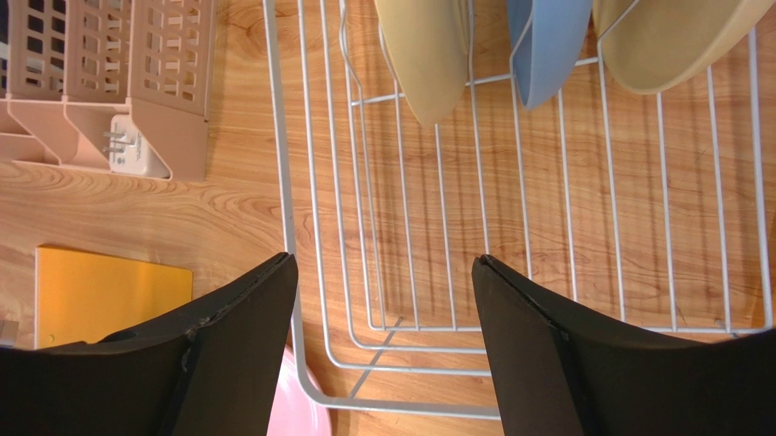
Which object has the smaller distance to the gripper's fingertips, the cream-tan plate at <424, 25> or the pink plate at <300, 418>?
the cream-tan plate

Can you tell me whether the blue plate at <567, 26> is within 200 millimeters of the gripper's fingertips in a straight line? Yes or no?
yes

